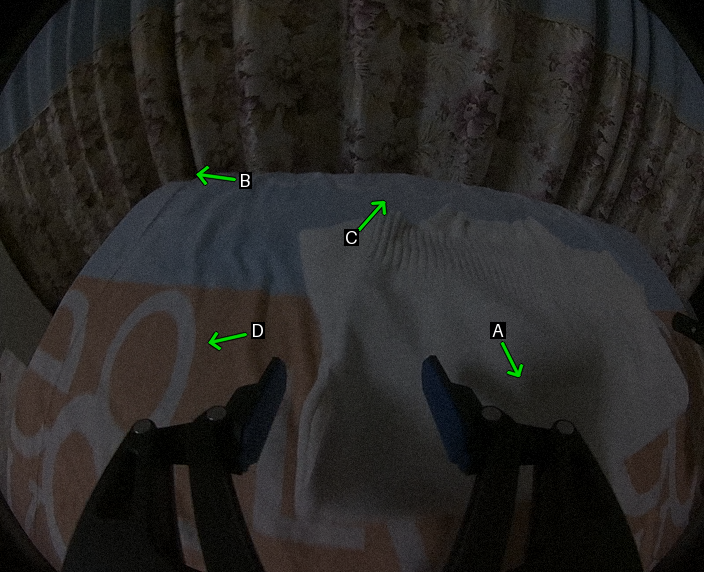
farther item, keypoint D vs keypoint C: Keypoint C.
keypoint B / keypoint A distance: 71.8 cm.
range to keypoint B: 54.7 cm.
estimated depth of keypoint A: 15.3 cm.
